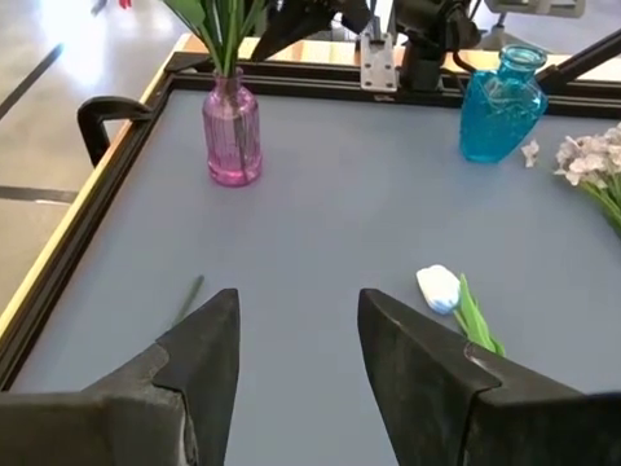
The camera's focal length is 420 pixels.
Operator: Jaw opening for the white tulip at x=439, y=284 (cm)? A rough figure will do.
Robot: 3
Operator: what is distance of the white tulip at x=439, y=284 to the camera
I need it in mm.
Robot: 368
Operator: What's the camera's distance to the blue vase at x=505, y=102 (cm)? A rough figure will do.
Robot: 45
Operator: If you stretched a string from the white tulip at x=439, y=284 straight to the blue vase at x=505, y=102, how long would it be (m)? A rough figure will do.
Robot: 0.23
